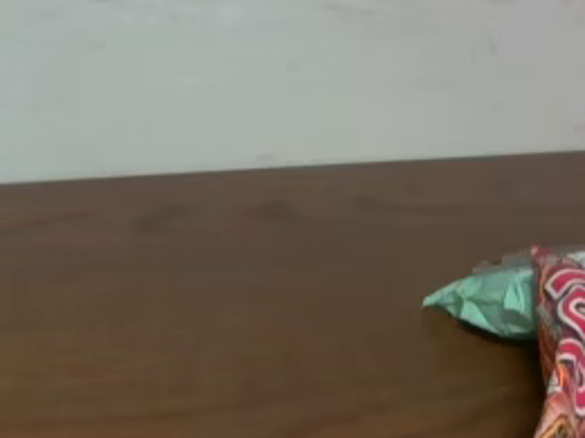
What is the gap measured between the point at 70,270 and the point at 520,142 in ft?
1.27

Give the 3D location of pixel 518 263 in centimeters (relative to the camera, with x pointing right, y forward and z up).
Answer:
(11.7, 41.0, -2.5)

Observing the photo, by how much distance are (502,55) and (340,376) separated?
1.091 ft

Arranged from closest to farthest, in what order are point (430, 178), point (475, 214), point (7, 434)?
point (7, 434), point (475, 214), point (430, 178)

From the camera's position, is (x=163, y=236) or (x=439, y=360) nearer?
(x=439, y=360)

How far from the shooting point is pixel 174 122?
0.57 m

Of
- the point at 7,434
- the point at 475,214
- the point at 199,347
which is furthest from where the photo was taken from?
the point at 475,214

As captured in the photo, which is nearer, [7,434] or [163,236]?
[7,434]

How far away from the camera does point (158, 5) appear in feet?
1.74

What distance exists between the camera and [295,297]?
44.4 centimetres

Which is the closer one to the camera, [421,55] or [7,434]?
[7,434]

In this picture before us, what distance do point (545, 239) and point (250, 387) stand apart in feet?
0.83

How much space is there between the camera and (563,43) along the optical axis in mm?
612

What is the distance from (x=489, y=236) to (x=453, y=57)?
154mm

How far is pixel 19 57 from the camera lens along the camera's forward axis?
525 mm

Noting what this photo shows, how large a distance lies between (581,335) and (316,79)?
11.89 inches

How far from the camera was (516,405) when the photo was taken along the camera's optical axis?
0.37 meters

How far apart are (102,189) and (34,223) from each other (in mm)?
72

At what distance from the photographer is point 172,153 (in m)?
0.58

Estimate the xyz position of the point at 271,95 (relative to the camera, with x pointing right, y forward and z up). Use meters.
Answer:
(-0.019, 0.579, 0.094)

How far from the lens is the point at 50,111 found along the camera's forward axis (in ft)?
1.79

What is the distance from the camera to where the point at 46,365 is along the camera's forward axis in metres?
0.37

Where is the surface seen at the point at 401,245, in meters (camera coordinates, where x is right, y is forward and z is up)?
(0.071, 0.508, -0.019)
